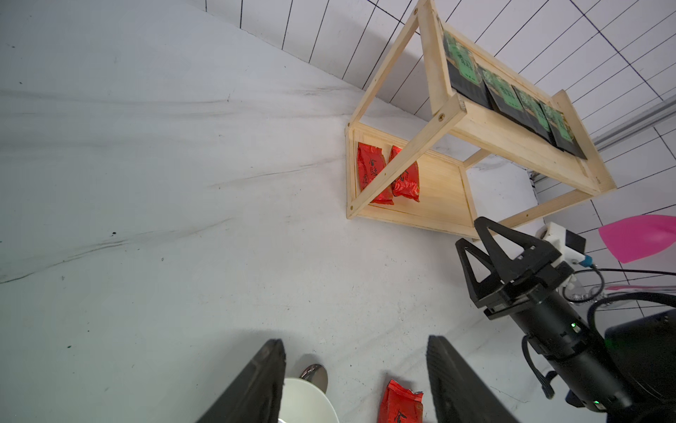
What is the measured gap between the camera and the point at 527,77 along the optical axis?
0.53 meters

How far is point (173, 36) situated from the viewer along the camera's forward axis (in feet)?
1.18

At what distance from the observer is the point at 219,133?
336 mm

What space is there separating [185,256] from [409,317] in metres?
0.31

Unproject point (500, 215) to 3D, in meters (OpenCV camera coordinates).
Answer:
(0.384, 0.007, 0.602)

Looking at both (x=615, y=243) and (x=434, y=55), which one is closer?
(x=434, y=55)

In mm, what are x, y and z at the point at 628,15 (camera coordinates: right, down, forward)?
(503, -333, 426)

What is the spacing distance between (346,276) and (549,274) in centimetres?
22.9

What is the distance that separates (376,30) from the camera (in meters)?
0.43

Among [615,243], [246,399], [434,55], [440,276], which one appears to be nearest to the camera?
[246,399]

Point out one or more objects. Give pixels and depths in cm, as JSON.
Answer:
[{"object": "shelf", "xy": [512, 142], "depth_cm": 26.4}]

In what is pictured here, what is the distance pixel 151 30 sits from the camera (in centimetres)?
34.6

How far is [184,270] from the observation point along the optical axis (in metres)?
0.26

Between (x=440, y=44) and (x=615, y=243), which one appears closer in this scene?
(x=440, y=44)

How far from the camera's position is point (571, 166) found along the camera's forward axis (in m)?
0.33

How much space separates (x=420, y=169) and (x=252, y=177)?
0.32m

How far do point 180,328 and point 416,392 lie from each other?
12.03 inches

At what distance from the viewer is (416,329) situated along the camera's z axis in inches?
14.39
